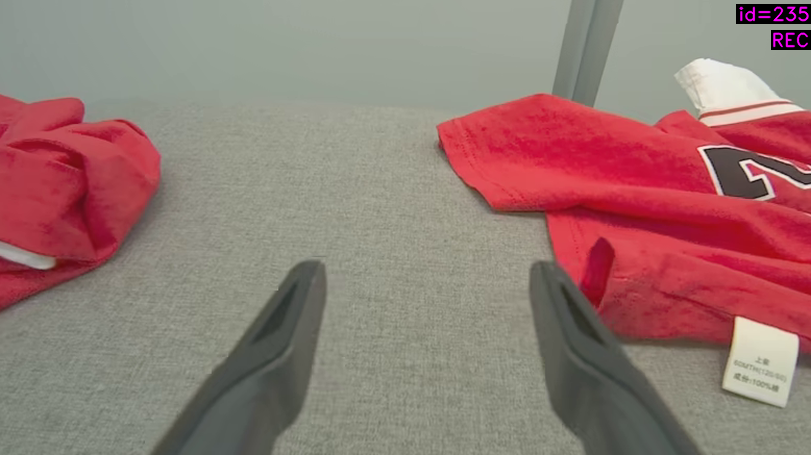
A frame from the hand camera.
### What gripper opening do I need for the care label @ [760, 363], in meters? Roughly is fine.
roughly 0.03 m

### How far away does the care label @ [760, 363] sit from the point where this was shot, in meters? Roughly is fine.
roughly 0.20 m

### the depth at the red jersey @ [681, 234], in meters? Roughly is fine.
roughly 0.28 m

